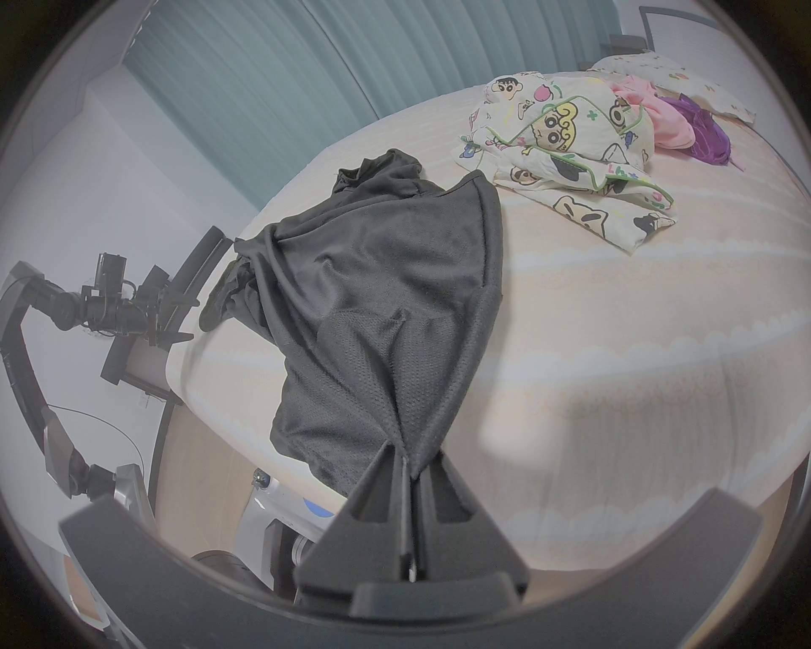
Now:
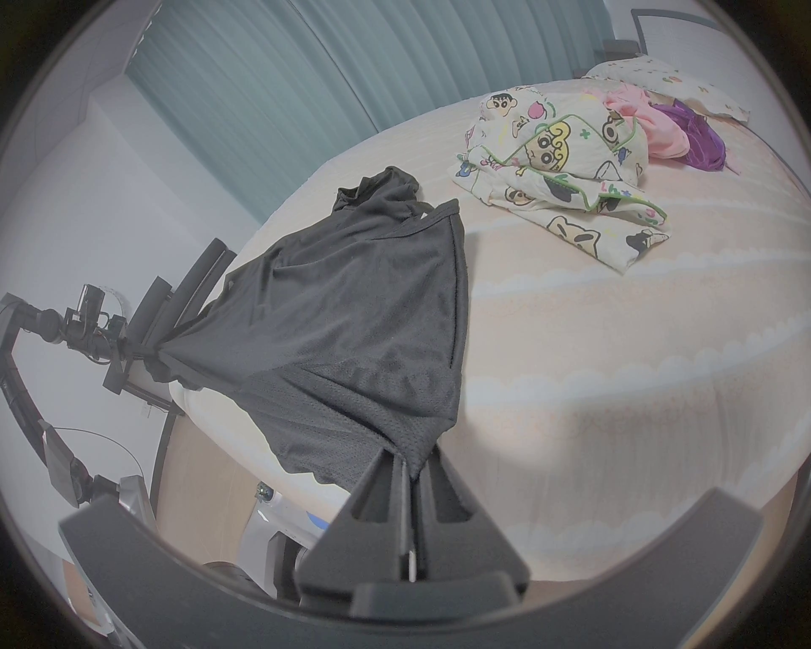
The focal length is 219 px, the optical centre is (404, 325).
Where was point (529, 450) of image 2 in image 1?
[539, 430]
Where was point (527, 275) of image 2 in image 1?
[533, 253]
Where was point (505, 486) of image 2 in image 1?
[514, 468]
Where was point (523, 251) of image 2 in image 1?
[529, 229]
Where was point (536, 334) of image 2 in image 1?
[544, 311]
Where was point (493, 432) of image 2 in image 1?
[501, 410]
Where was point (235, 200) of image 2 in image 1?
[233, 188]
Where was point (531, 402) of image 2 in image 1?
[540, 379]
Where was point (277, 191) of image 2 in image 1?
[275, 178]
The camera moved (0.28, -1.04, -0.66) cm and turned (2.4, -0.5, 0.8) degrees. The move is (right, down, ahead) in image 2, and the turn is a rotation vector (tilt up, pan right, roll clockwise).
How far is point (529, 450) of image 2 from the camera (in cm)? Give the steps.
Same point in image 1: (539, 430)
Lens distortion: too large to triangulate
Depth ≈ 9.3 cm
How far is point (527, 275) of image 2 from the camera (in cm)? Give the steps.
Same point in image 1: (533, 253)
Lens distortion: too large to triangulate
Depth ≈ 14.5 cm
